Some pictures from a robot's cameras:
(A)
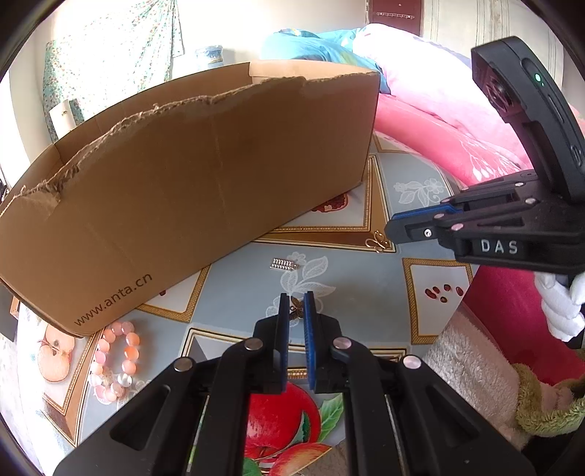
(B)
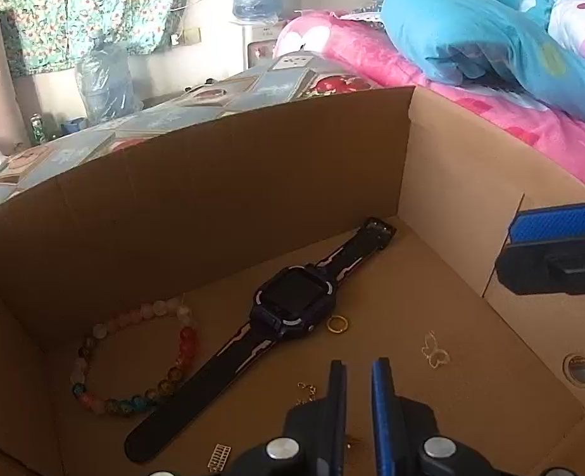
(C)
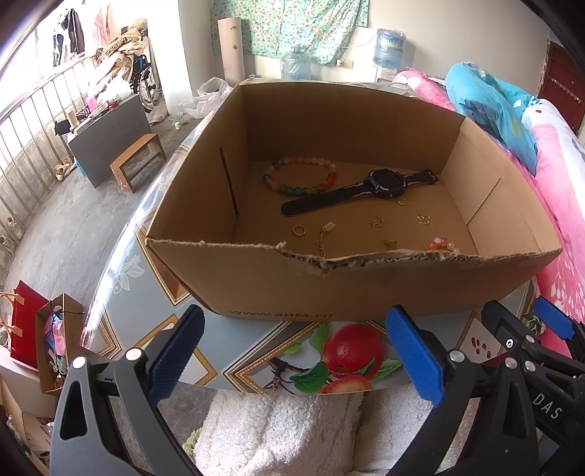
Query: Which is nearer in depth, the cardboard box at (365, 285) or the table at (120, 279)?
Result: cardboard box
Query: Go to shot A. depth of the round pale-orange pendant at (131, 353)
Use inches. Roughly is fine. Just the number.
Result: 4
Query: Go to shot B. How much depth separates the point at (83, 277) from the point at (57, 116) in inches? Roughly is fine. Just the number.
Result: 58
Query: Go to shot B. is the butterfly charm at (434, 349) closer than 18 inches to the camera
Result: Yes
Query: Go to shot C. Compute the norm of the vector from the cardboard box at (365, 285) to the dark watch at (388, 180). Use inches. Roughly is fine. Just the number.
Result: 8
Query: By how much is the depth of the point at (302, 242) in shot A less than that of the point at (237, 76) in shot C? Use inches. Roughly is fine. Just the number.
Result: 53
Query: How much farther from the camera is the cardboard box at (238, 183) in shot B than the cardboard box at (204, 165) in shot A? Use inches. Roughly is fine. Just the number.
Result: 5
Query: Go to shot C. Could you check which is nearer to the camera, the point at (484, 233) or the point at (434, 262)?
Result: point at (434, 262)
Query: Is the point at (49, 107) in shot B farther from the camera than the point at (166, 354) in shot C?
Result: Yes
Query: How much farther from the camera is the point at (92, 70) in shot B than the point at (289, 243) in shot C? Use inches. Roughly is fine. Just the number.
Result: 51
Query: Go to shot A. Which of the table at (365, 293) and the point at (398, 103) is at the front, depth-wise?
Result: table at (365, 293)
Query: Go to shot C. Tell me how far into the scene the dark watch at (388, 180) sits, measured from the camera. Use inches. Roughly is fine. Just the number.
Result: 10
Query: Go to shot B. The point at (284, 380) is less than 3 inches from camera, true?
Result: No
